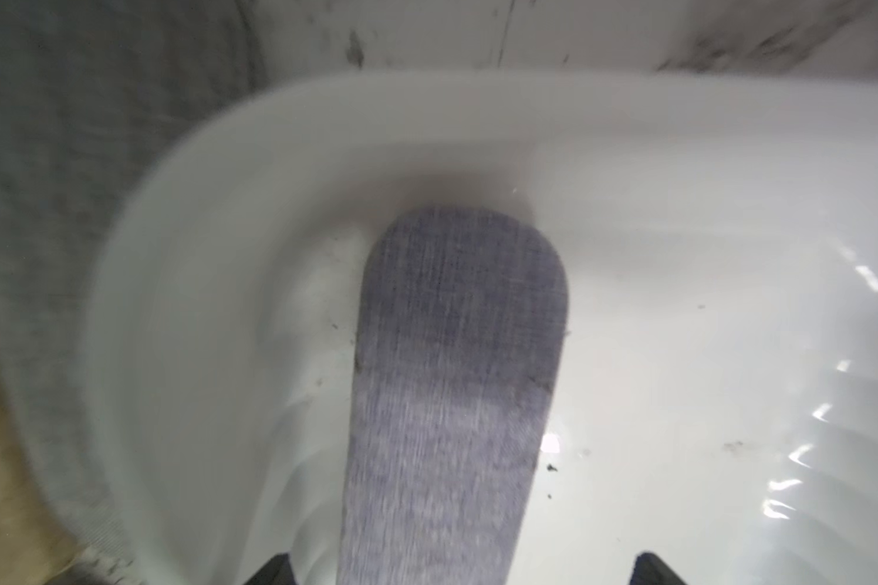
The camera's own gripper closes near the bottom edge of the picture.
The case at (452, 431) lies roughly 3cm from the fingertips.
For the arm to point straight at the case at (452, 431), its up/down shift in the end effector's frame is 2cm up.
